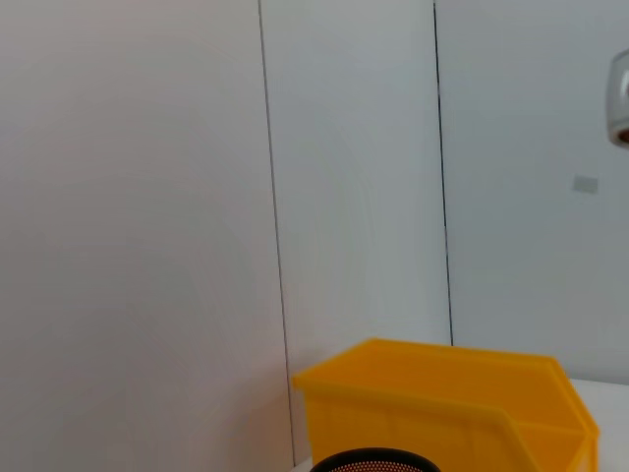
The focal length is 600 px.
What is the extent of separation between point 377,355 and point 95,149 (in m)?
0.33

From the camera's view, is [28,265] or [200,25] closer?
[28,265]

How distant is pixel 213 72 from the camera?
0.53 metres

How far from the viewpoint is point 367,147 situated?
0.74 meters

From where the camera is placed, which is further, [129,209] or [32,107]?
[129,209]

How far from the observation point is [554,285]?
0.83 meters

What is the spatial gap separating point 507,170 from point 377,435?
0.51 meters

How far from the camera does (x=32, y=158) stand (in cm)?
39.8

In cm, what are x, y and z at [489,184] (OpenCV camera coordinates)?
(26.3, -7.9, 86.9)

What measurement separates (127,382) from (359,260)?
1.115 feet

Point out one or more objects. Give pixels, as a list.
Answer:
- yellow bin [442, 392]
- pen holder [372, 460]

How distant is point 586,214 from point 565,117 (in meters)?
0.13

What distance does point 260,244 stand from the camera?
57.8 cm

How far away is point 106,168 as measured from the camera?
442mm

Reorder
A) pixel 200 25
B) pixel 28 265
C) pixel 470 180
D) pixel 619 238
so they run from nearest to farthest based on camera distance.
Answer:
pixel 28 265
pixel 200 25
pixel 619 238
pixel 470 180

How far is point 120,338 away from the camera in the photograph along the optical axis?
451mm

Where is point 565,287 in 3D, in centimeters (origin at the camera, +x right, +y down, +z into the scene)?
(35.2, 6.7, 82.6)

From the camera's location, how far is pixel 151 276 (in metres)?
0.47
